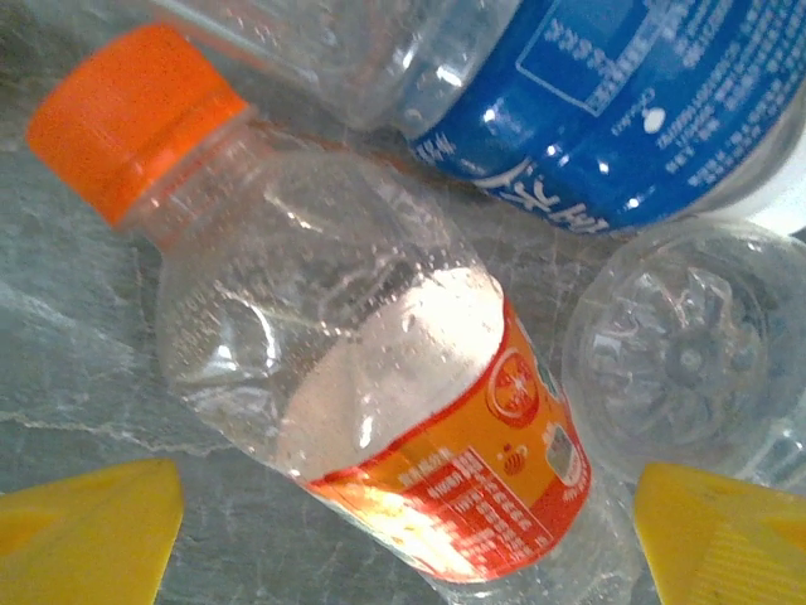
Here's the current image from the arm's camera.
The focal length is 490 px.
- L/R offset to the orange cap at x=135, y=107 from the tips?
A. 0.040 metres to the left
B. 0.040 metres to the right
- A.
- How far should the end effector advance along its axis to be level with the orange cap at x=135, y=107 in m?
- 0.007 metres
- how far up or down should you move the gripper, in its own frame, to line up on the orange cap at x=135, y=107?
A. 0.066 metres down
B. 0.066 metres up
- B.
